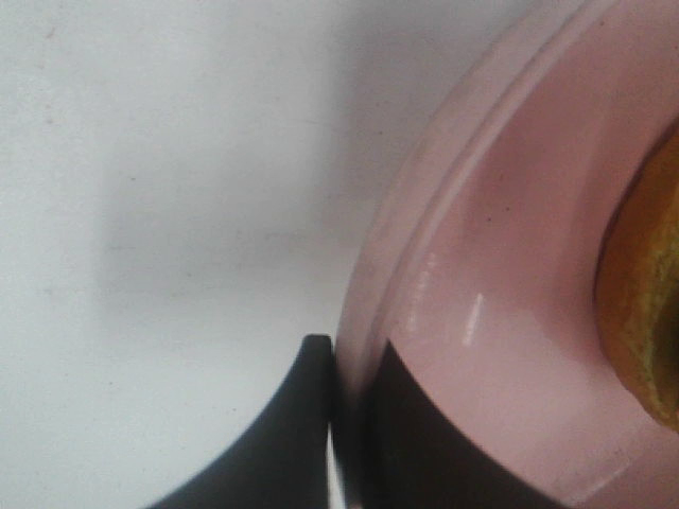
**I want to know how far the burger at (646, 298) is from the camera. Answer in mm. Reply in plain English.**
I'd estimate 137mm.

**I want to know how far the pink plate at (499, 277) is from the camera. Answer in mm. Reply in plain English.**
I'd estimate 133mm.

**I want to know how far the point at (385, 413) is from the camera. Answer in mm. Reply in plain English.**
I'd estimate 84mm.

